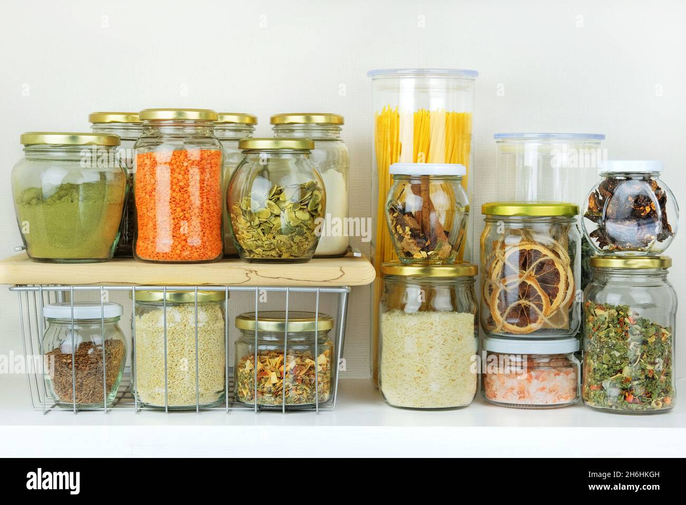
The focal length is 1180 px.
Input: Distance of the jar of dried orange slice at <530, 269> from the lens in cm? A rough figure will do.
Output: Approx. 102 cm
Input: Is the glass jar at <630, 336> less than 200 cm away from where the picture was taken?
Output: Yes
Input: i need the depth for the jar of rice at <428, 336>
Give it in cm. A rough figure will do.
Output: Approx. 101 cm
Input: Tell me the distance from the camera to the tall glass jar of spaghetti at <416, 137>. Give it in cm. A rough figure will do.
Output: Approx. 107 cm
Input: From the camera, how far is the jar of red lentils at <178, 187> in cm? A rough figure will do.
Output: Approx. 99 cm
